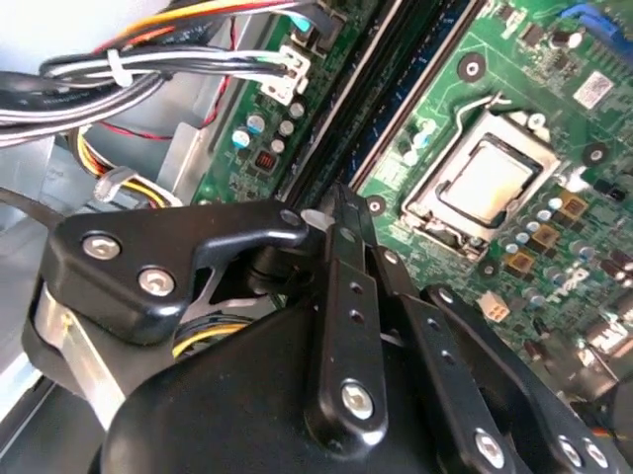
Judging by the image, how wide do you think the CPU socket is, in cm?
=> 6.7
Where along the depth axis is the CPU socket, counting from the camera, in cm?
=> 18.1
